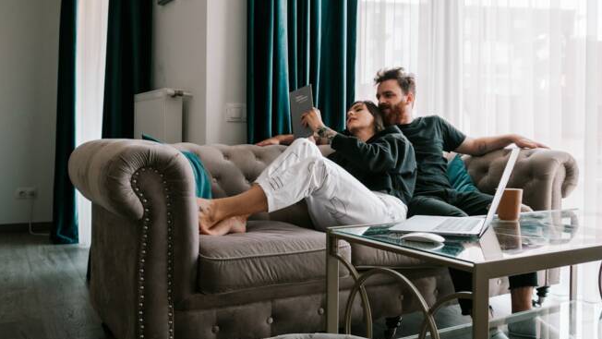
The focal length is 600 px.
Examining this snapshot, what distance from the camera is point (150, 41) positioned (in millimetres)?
3977

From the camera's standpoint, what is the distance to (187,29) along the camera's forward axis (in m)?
3.43

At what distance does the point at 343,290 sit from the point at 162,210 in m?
0.70

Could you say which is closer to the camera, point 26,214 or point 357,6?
point 357,6

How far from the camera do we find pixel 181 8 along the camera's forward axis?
3.53m

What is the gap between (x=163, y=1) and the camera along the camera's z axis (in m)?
3.75

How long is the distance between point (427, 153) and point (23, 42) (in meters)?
4.11

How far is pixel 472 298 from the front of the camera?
1.13 meters

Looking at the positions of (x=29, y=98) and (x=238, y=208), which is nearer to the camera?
(x=238, y=208)

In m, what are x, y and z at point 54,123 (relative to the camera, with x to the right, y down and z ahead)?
(-2.18, -0.42, 5.50)

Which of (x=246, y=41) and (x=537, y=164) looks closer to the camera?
(x=537, y=164)

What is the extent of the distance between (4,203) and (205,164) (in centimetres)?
352

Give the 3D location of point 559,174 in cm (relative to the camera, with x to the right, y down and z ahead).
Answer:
(107, 2, 239)

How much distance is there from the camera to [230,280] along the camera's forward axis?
186cm

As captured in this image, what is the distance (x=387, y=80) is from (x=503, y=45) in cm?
72

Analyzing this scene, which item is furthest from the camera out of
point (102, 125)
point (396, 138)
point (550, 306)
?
point (102, 125)

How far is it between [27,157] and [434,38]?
3752 mm

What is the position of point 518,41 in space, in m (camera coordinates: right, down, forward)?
(1.12, -0.66, 2.98)

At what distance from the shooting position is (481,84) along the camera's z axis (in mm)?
3182

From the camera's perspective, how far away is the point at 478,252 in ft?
4.02

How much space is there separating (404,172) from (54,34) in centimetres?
411

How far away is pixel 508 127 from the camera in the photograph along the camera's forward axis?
3.05 metres

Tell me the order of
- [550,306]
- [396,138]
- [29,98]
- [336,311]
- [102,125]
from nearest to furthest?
[336,311], [550,306], [396,138], [102,125], [29,98]
